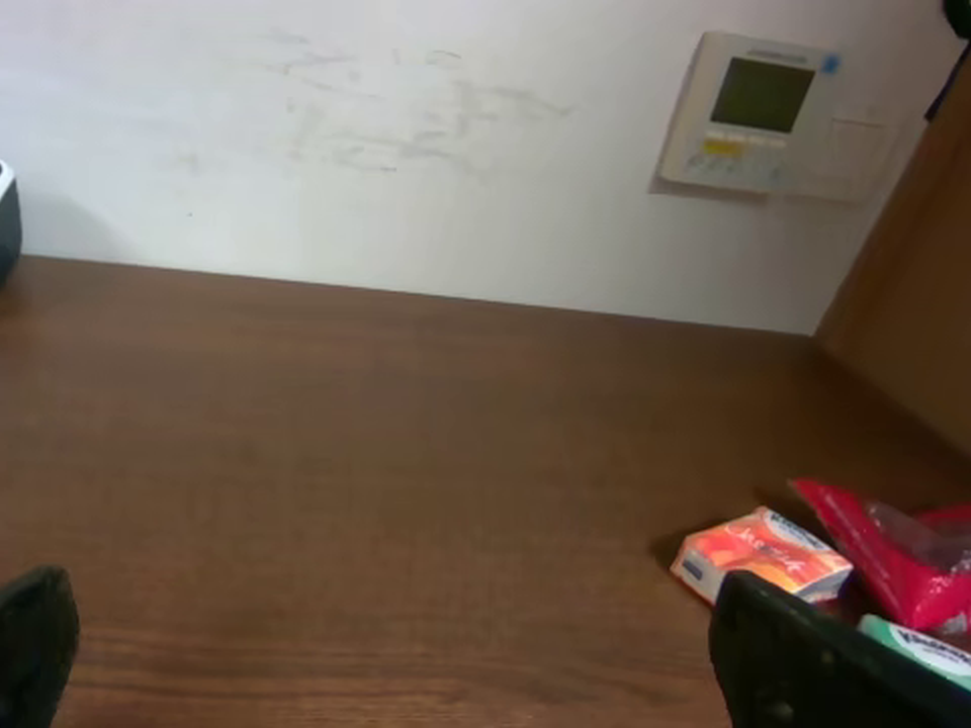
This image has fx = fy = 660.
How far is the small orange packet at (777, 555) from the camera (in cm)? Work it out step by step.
Actual size ~ 8.4 cm
Edges: (678, 557), (838, 554)
Size in the image = sqrt((838 - 678)**2 + (557 - 554)**2) = 160 px
Distance from the camera = focal length * actual size / size in the image = 660 * 8.4 / 160 = 34.6 cm
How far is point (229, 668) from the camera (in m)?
0.270
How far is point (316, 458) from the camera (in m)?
0.402
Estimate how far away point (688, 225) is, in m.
0.640
